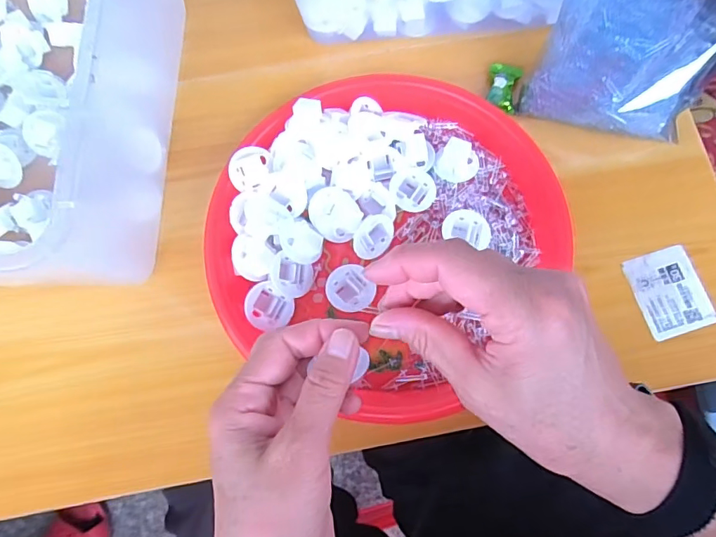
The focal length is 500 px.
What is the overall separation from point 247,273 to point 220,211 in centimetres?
4.9

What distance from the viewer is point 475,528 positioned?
0.360m

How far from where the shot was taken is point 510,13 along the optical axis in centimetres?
38.7

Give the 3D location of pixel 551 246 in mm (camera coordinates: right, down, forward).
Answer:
(132, -15, 334)

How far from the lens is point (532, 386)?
0.624ft

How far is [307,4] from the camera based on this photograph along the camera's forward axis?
372 millimetres

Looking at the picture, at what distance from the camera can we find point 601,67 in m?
0.315

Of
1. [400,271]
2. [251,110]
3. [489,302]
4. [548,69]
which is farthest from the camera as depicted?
[251,110]

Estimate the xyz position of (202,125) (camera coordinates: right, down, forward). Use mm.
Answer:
(-123, -114, 402)

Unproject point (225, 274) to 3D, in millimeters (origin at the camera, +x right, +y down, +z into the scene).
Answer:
(-87, 4, 333)

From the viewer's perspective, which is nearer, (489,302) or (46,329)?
(489,302)

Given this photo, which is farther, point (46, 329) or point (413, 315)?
point (46, 329)

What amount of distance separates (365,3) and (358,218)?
164mm

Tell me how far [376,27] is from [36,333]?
343mm

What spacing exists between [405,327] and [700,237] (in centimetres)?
26.7

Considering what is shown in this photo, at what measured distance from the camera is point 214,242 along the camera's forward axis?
340mm

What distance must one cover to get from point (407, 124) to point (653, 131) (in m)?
0.177

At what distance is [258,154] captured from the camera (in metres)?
0.347

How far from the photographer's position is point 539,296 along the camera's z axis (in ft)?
0.602

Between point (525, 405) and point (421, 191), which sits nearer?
point (525, 405)

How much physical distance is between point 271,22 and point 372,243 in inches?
9.65

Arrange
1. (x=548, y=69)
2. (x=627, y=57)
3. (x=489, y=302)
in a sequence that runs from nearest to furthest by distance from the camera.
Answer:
(x=489, y=302)
(x=627, y=57)
(x=548, y=69)

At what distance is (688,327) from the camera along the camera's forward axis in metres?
0.332
